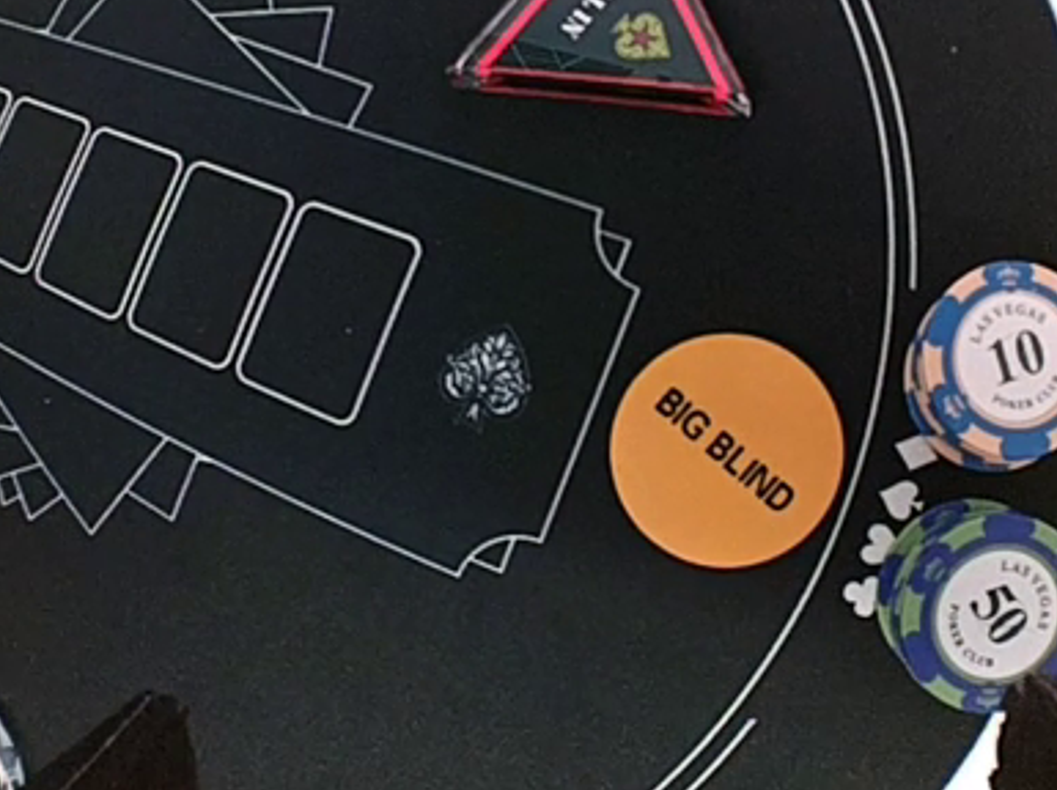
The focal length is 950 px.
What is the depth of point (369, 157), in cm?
22.0
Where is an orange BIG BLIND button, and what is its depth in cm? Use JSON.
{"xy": [726, 429], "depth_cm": 19.5}
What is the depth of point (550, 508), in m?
0.199
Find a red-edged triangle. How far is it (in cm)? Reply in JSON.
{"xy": [608, 23], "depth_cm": 21.4}
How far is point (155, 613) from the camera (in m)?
0.205
